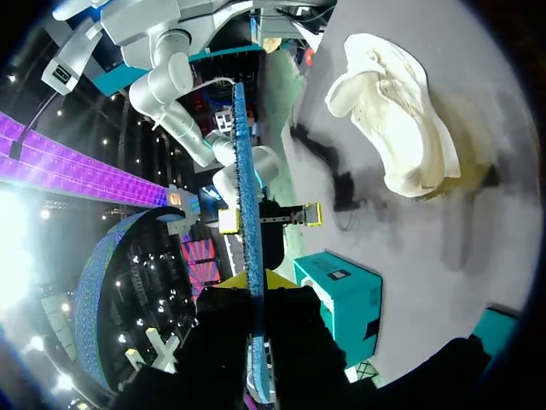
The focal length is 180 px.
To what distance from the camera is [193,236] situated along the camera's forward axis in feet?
22.93

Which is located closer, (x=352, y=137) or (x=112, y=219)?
(x=352, y=137)

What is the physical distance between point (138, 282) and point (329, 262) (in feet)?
20.34

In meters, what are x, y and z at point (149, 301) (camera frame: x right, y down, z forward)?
(-3.960, 3.268, 4.514)

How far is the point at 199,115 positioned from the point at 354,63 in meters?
7.03

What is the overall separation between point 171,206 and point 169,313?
13.971 ft

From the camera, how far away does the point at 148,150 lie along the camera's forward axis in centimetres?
578.6

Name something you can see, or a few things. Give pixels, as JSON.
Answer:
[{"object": "insole", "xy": [248, 205]}, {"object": "shoe", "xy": [397, 112]}]

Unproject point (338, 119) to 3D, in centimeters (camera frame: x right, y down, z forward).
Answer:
(18.7, -22.3, 41.0)

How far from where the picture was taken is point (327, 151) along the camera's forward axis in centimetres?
52.1

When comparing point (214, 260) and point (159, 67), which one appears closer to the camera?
point (159, 67)

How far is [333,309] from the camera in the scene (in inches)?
12.78

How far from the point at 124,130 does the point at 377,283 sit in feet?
23.52

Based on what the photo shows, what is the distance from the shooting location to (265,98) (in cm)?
399.2

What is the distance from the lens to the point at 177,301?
587.0 cm

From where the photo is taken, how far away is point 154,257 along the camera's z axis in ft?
17.75

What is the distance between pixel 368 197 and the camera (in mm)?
371

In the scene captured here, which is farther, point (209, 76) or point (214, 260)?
point (214, 260)
